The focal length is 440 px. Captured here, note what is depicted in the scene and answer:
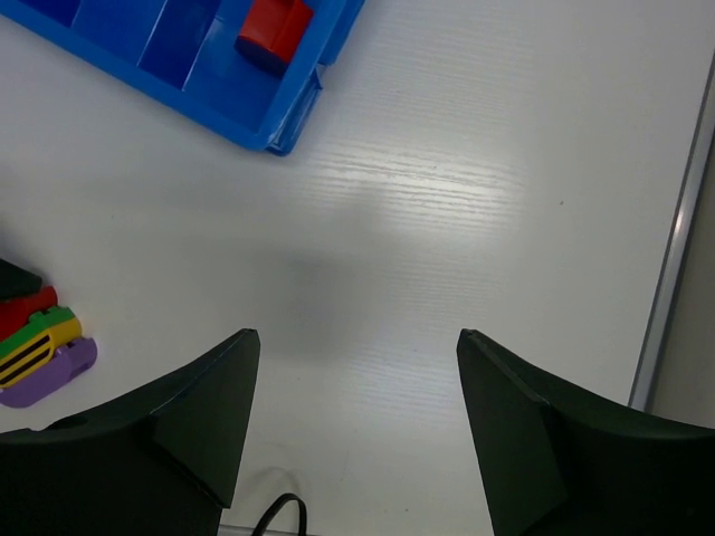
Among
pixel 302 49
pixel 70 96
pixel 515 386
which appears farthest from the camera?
pixel 70 96

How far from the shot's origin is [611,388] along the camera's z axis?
0.339m

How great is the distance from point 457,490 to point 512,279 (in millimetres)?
177

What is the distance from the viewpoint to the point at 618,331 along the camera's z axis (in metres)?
0.331

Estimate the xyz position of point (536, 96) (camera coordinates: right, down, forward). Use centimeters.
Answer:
(11.9, -12.3, 30.3)

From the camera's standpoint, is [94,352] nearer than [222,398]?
No

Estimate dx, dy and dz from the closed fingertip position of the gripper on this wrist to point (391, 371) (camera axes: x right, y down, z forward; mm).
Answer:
(23, 53, 188)

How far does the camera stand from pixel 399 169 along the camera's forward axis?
0.312 meters

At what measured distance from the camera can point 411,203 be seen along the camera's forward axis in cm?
31.6

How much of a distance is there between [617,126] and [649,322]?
0.149 metres

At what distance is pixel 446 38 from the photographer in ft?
0.972

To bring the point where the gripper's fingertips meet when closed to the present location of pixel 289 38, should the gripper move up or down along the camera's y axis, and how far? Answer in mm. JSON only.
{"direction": "up", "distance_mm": 151}

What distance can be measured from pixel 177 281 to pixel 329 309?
4.52 inches

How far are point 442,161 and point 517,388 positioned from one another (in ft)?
0.794

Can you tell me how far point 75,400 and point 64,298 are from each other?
8.2cm

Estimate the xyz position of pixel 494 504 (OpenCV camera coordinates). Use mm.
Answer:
(33, 58, 110)

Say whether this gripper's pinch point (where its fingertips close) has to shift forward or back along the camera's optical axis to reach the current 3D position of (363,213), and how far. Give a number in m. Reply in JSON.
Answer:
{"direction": "forward", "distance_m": 0.168}

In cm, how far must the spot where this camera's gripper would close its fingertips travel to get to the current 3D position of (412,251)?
18.0

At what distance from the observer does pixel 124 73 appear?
0.223m

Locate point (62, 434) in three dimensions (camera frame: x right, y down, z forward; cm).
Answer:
(-4.3, 2.3, 6.2)

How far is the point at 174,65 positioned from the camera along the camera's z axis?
0.898ft

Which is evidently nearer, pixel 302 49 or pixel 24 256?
pixel 302 49

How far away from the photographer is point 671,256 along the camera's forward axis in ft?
1.061

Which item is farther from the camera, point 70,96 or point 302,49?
point 70,96

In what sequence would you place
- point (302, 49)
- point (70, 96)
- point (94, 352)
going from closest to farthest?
point (302, 49), point (70, 96), point (94, 352)

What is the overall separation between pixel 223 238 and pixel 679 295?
0.349 metres

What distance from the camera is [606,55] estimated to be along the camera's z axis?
0.977ft
